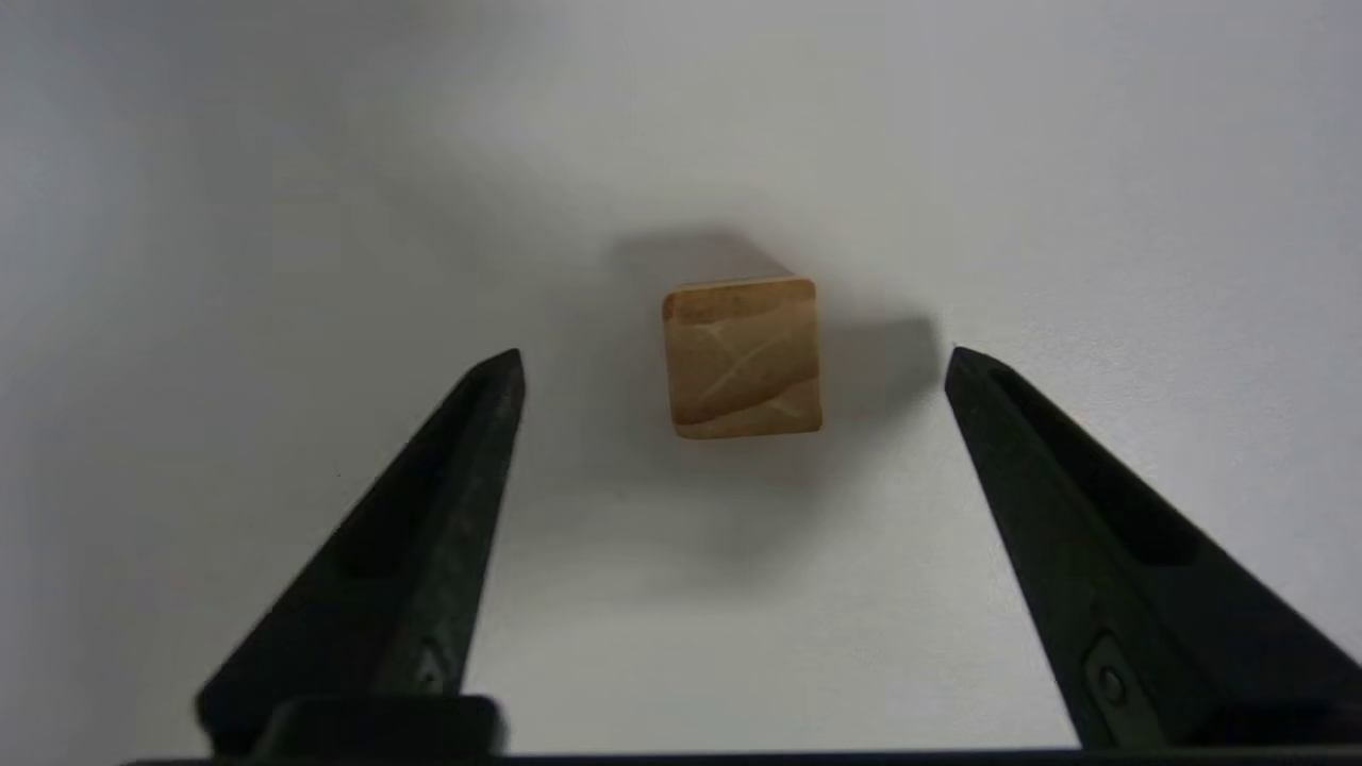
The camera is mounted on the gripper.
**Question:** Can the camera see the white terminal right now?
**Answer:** no

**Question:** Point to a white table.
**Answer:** [265, 213]

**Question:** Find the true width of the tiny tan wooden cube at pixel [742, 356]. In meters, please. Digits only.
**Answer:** 0.025

